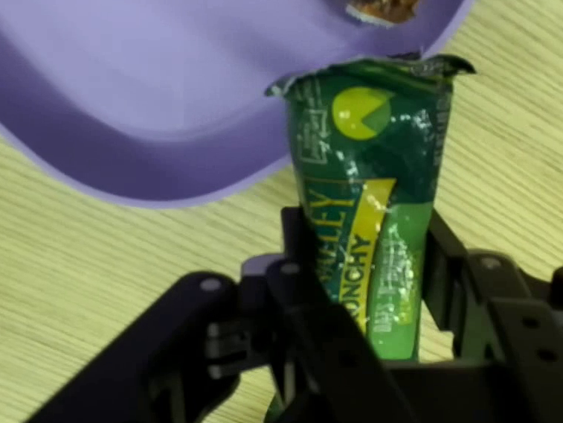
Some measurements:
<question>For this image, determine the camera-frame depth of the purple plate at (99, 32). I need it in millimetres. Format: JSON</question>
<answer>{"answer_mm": 196}</answer>
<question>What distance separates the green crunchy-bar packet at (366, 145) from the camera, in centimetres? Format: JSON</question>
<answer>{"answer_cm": 13.0}</answer>
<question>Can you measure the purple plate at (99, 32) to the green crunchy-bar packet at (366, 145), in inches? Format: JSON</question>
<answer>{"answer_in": 4.8}</answer>
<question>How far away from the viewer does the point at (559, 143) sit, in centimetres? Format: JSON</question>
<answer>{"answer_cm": 23.2}</answer>
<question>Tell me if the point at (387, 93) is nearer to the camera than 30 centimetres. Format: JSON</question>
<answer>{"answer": true}</answer>
